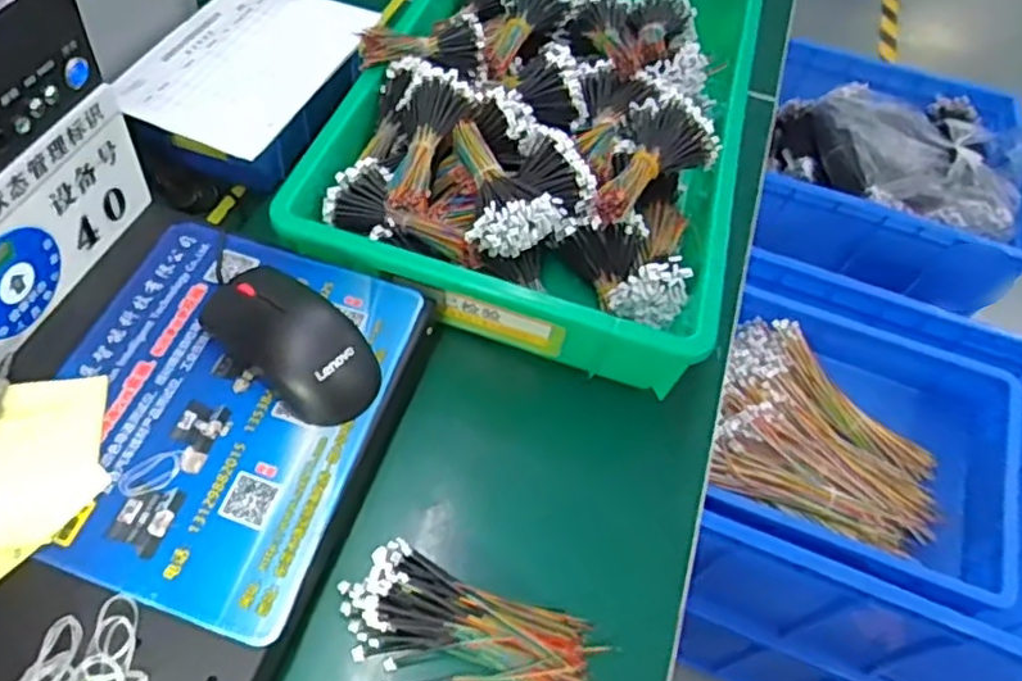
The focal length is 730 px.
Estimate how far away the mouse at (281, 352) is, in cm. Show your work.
Opposite edges: (219, 284), (362, 414)
Physical span ≈ 11.0 cm
Span in the image = √((362 - 219)² + (414 - 284)²) = 193 px
Distance = focal length × physical span / span in the image = 730 × 11.0 / 193 = 41.6 cm
